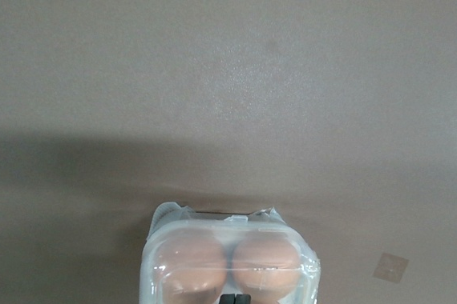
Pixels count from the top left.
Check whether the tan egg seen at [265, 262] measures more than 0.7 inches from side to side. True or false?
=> true
